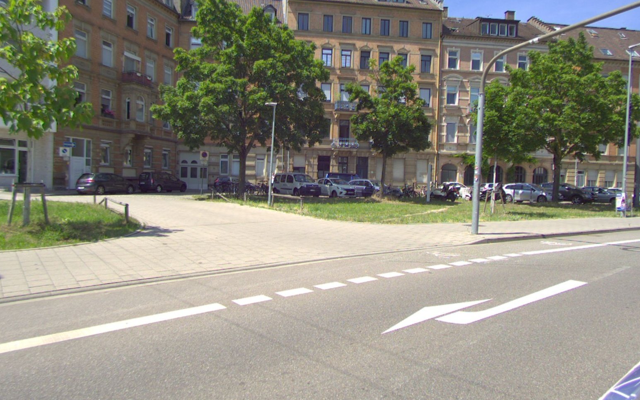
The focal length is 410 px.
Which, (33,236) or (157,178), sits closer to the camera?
(33,236)

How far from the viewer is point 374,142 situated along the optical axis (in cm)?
2746

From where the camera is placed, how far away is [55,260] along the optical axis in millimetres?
6853

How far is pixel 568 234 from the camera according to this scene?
1506cm

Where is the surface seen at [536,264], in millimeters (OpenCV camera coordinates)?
(4258, 1217, 8502)

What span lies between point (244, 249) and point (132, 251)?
87.1 inches

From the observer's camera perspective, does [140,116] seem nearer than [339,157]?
Yes

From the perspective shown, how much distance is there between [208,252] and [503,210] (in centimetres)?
1810

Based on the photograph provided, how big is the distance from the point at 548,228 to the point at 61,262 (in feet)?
49.9

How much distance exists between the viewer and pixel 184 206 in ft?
59.0

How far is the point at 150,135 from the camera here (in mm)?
35164

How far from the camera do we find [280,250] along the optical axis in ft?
28.9

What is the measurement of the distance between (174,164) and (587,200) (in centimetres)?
3459

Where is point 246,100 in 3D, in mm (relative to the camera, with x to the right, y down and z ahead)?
(-3835, -5009, 21124)

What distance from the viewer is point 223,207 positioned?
58.5 ft

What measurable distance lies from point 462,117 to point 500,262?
124ft

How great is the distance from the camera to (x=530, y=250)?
34.7ft

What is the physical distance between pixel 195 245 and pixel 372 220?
8035 millimetres

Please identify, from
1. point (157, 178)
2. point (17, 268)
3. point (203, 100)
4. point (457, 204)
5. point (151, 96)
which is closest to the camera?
point (17, 268)

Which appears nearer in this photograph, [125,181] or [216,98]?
[216,98]

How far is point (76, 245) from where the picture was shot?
805cm

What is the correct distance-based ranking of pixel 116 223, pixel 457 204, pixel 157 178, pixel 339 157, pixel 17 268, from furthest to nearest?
1. pixel 339 157
2. pixel 157 178
3. pixel 457 204
4. pixel 116 223
5. pixel 17 268

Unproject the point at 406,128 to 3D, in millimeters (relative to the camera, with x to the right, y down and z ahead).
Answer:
(5132, -4071, 24747)
